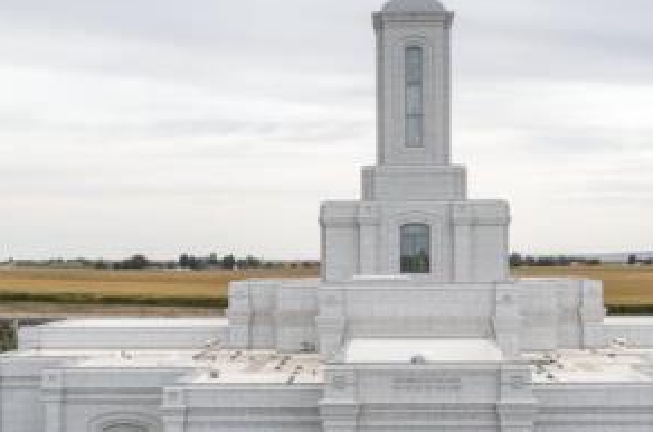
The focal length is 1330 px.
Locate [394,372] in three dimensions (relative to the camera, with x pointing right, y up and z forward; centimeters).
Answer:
(206, -473, 4006)

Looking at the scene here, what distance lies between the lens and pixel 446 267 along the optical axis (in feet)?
182

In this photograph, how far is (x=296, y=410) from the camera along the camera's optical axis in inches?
1661

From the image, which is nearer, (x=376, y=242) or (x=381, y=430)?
(x=381, y=430)

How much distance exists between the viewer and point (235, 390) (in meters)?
42.5

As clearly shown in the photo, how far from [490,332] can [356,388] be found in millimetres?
12610

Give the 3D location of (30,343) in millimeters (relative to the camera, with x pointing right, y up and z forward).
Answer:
(-13136, -5686, 59975)

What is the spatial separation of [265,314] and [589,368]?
53.3ft

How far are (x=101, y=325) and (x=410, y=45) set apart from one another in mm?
19461

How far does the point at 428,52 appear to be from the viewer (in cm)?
5614

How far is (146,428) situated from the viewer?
48.0 metres

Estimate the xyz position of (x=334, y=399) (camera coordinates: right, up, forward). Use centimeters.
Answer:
(23, -550, 3979)

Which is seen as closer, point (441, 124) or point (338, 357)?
point (338, 357)

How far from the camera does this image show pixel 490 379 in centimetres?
3991

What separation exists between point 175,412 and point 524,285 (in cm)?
1927

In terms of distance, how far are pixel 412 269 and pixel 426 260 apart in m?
0.71

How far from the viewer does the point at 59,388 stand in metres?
47.8

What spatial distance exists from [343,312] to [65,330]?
1574 cm

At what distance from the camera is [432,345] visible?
4592cm

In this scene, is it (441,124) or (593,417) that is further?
(441,124)

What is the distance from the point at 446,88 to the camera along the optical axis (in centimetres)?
5604
